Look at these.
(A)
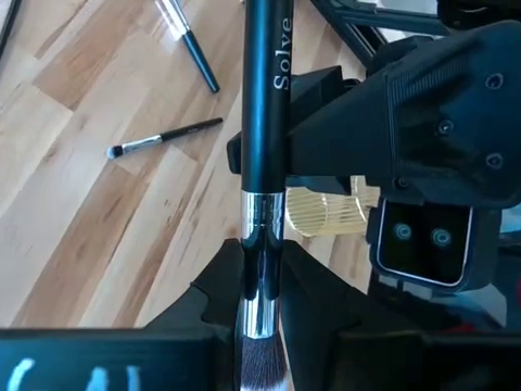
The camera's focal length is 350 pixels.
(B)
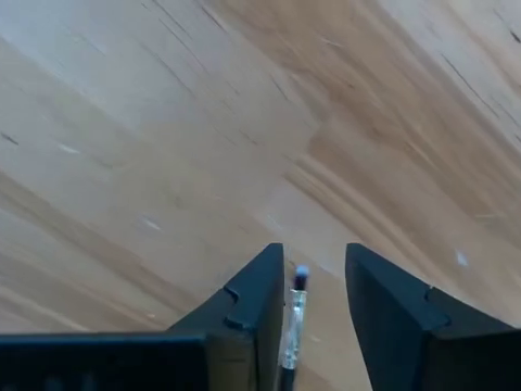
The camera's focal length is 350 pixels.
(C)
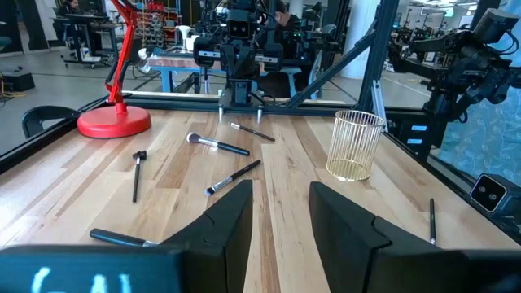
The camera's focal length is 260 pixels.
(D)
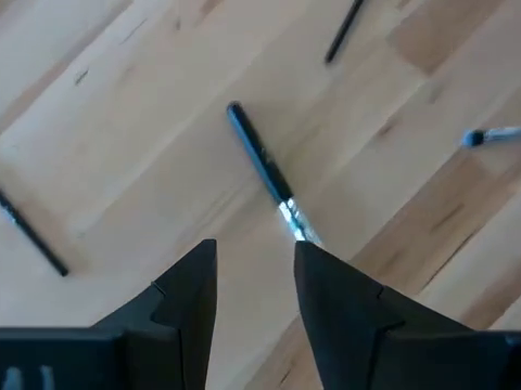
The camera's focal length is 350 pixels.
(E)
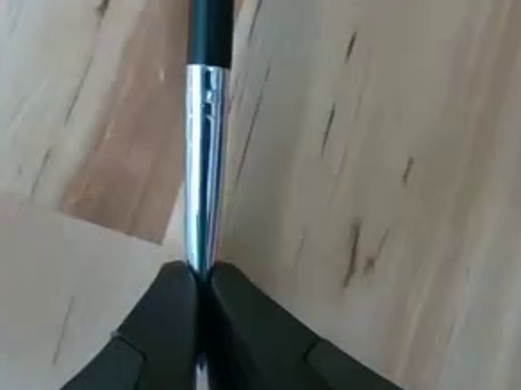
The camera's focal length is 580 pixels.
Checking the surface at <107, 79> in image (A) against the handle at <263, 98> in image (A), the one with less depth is the handle at <263, 98> in image (A).
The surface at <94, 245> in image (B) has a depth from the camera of 11.8 centimeters.
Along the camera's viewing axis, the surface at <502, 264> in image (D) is 22.7 centimeters out.
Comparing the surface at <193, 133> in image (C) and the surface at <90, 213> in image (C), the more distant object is the surface at <193, 133> in image (C).
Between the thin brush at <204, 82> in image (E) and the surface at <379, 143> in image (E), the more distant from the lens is the surface at <379, 143> in image (E).
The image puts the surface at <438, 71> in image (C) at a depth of 74.9 centimeters.
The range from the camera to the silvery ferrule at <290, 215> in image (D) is 22.3 centimeters.
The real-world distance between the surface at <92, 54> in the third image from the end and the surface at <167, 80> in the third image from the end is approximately 357.3 centimeters.
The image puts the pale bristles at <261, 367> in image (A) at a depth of 10.0 centimeters.
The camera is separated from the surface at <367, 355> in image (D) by 6.5 centimeters.
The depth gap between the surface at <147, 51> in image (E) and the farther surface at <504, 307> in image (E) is 2.1 centimeters.
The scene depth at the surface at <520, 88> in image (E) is 13.0 centimeters.
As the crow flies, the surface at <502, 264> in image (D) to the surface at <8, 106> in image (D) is 33.3 centimeters.
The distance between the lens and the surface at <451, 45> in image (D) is 23.5 centimeters.
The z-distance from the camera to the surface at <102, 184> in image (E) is 10.5 centimeters.
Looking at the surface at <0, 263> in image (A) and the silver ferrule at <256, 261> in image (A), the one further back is the surface at <0, 263> in image (A).
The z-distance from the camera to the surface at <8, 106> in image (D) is 22.0 centimeters.
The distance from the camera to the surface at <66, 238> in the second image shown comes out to 11.7 centimeters.
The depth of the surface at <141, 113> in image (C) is 61.5 centimeters.
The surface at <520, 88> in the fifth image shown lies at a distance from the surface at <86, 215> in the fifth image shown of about 9.3 centimeters.
